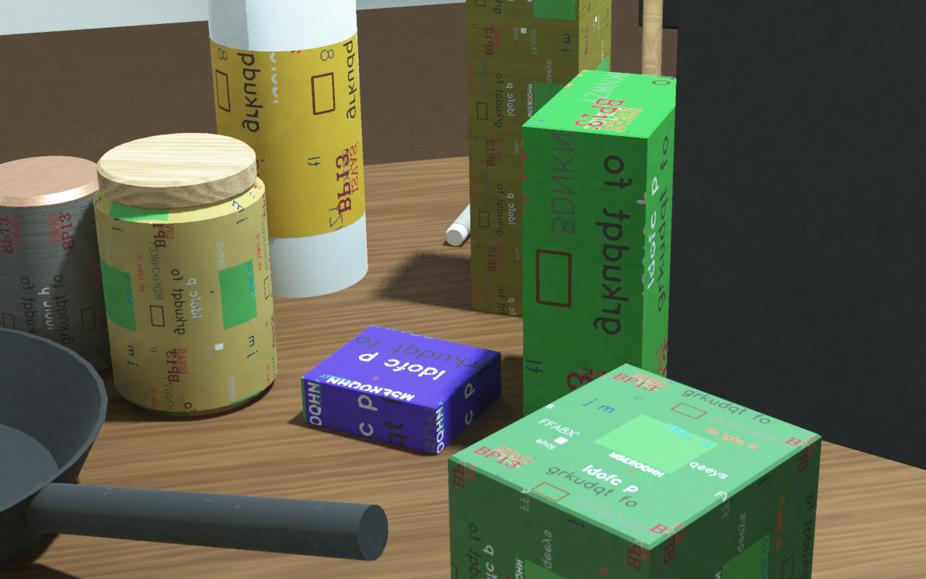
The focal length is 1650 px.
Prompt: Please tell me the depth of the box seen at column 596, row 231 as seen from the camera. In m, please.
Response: 0.781 meters.

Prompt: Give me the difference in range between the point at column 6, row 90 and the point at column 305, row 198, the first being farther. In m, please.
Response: 3.565 meters.

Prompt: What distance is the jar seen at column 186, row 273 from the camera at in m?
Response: 0.833 meters.

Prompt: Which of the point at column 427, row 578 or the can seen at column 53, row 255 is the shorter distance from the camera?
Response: The point at column 427, row 578.

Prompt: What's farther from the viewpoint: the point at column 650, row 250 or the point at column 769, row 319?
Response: The point at column 650, row 250.

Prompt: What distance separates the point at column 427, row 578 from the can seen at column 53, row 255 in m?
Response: 0.291 meters.

